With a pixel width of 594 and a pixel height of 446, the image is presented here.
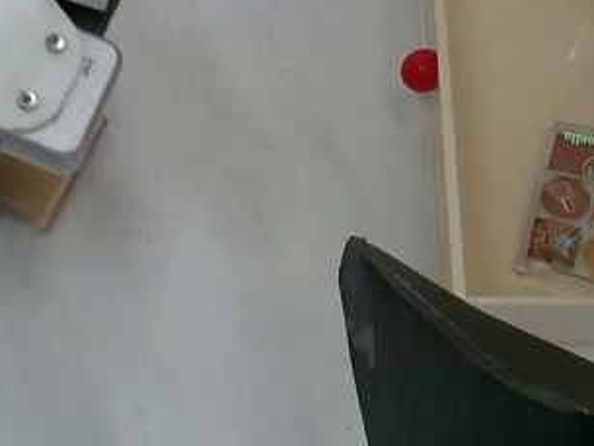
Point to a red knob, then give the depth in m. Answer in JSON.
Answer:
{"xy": [419, 69], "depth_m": 0.338}

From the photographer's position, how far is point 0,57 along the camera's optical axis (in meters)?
0.205

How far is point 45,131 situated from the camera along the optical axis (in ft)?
0.702

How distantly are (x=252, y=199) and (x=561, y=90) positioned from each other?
5.98 inches

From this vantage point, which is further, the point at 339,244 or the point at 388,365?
the point at 339,244

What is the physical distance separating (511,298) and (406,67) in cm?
11.8

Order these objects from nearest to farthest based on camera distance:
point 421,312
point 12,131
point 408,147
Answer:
point 421,312 < point 12,131 < point 408,147

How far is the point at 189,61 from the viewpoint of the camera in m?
0.397

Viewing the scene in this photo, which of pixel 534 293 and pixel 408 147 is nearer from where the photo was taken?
pixel 534 293

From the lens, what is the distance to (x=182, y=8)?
40.8 cm

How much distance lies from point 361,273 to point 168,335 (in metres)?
0.221

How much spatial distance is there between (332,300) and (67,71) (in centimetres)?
17.6

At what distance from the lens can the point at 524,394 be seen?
0.274 feet

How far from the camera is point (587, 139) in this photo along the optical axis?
362mm

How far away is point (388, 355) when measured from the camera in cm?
12.6

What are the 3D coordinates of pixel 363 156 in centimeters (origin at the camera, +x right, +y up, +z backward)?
(3.0, 3.2, -37.1)

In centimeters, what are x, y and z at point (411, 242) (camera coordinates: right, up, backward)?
(5.0, -0.8, -35.6)

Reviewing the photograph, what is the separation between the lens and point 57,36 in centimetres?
21.2
